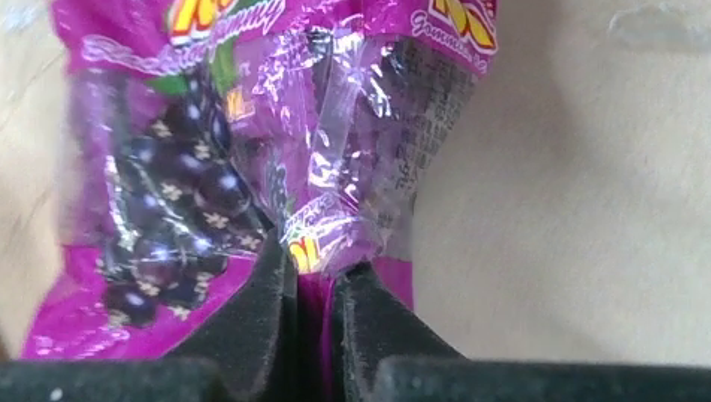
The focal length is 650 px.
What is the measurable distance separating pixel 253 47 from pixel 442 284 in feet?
0.322

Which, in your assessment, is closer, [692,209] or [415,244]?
[692,209]

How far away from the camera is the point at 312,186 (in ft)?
0.395

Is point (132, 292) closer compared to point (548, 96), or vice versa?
point (132, 292)

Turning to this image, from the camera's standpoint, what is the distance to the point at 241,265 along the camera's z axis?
162mm

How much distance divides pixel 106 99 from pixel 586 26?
139 millimetres

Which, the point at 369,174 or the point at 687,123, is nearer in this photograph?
the point at 369,174

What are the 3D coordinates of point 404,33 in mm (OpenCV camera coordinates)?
(9, -32, 122)

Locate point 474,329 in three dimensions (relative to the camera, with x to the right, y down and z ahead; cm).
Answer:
(3.5, 3.8, 19.6)

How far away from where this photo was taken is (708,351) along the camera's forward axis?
0.175m

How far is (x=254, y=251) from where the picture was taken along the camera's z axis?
161 mm

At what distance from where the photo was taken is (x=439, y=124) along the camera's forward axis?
13.9cm

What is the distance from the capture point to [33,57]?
0.865ft

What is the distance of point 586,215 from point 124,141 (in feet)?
0.429

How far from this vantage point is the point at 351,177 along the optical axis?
12.0cm

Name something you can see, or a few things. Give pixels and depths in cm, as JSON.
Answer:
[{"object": "glossy purple grape candy pouch", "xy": [245, 93], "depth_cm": 13.7}]

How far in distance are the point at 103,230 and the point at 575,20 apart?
0.148 m

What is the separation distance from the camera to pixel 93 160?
6.97 inches
